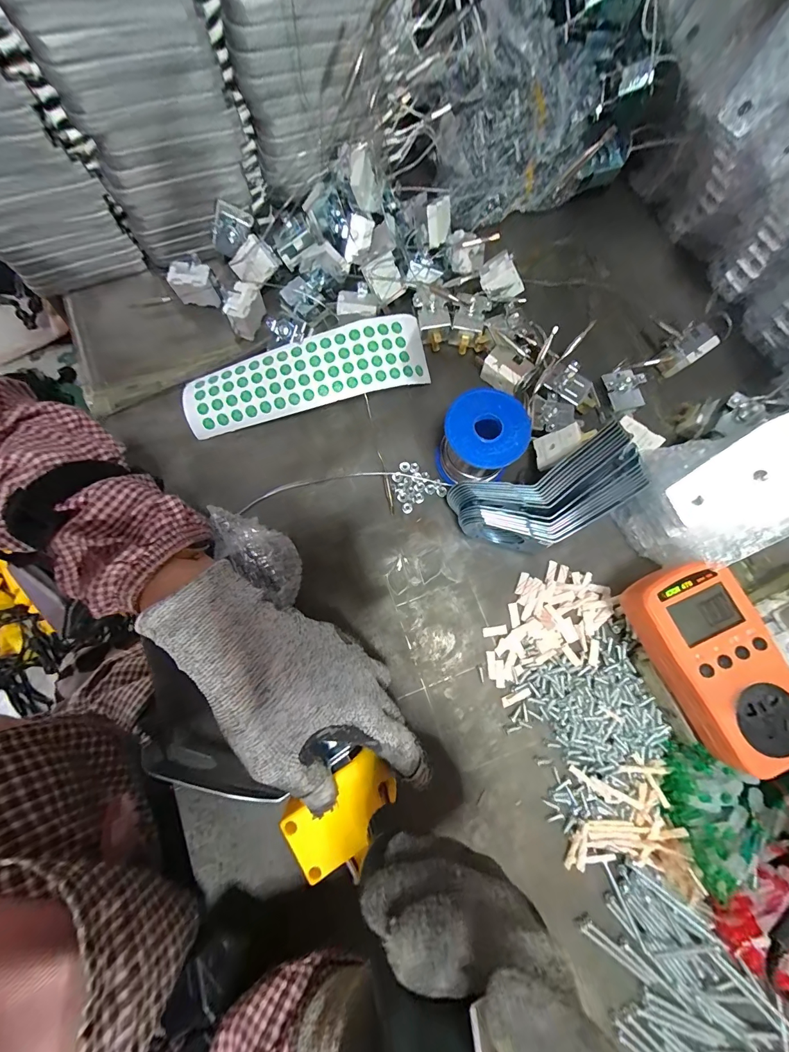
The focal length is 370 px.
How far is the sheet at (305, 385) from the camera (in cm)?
32.9
